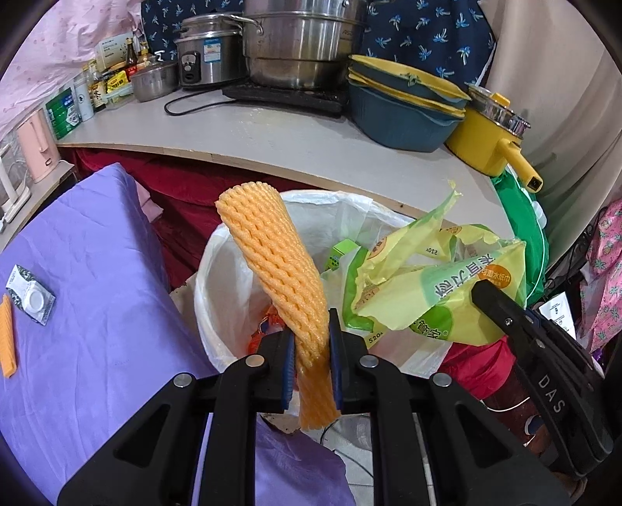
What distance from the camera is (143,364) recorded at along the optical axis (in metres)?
0.17

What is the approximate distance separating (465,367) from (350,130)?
0.60 meters

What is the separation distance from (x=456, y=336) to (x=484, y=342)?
0.02 meters

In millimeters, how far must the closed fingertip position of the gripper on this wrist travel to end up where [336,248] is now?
187

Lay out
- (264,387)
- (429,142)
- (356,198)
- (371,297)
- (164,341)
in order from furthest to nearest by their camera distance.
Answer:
(429,142) → (356,198) → (164,341) → (371,297) → (264,387)

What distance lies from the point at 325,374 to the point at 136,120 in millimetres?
688

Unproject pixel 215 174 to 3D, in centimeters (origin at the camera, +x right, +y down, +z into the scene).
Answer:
(-19.7, -16.0, 44.2)

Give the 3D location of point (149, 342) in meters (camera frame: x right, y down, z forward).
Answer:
(-0.158, 0.087, 0.182)

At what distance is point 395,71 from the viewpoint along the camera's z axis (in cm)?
38.4

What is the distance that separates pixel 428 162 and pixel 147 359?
49.2 cm

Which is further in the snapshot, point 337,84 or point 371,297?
point 337,84

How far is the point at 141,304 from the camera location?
20.4cm

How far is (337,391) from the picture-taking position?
0.226 feet

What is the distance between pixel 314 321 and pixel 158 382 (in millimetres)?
176

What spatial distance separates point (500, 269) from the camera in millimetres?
122

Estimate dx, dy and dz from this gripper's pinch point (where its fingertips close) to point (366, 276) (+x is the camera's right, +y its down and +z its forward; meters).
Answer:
(0.032, -0.021, 0.006)

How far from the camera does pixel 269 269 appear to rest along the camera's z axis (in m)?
0.10

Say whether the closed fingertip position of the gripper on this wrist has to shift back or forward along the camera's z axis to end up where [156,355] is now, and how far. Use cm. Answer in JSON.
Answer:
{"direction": "forward", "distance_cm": 4.5}

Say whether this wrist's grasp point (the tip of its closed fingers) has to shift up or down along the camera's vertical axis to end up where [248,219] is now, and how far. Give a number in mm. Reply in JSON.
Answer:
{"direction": "up", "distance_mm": 50}

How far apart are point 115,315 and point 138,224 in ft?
0.59

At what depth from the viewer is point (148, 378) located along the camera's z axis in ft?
0.52

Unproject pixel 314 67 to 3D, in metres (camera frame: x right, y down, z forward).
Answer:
(0.005, -0.370, 0.375)

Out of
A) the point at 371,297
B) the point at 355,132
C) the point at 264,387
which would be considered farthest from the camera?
the point at 355,132

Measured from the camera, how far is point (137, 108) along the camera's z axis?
490 millimetres

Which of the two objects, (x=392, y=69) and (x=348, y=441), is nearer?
(x=392, y=69)
